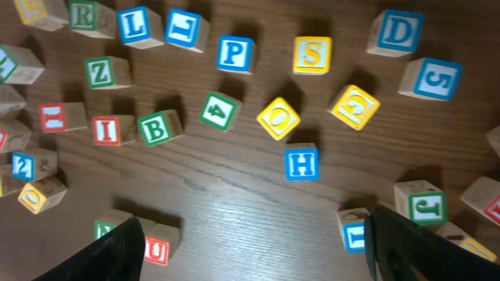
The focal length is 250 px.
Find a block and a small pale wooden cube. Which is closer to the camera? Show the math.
Block: pixel (278, 118), depth ≈ 23.3 cm
Small pale wooden cube: pixel (42, 194), depth ≈ 29.2 cm
Comparison: 23.3 < 29.2
Closer: block
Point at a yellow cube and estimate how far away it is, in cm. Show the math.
Position in the image: (313, 47)
Edge pixels: (311, 74), (313, 37)
Size in the image = √((313 - 311)² + (74 - 37)²) = 37 px
Actual size ≈ 3.1 cm
Distance from the camera = focal length × actual size / size in the image = 250 × 3.1 / 37 = 20.9 cm
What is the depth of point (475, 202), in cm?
22.7
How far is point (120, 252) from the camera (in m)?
0.079
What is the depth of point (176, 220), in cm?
30.3
